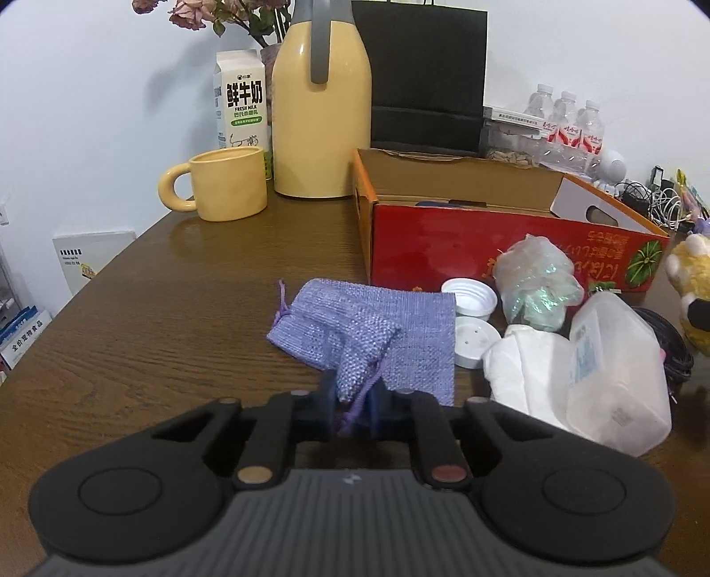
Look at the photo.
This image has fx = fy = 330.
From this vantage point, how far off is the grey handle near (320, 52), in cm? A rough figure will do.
Estimated at 30 centimeters.

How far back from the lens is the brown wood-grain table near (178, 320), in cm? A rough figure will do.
About 22 centimeters.

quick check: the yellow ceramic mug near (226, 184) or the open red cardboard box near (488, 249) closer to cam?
That's the open red cardboard box.

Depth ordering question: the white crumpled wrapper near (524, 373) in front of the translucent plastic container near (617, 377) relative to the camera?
No.

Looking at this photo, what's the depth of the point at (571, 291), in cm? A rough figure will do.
It's about 17 centimeters away.

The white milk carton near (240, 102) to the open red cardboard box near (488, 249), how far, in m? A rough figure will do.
The distance is about 0.43 meters.

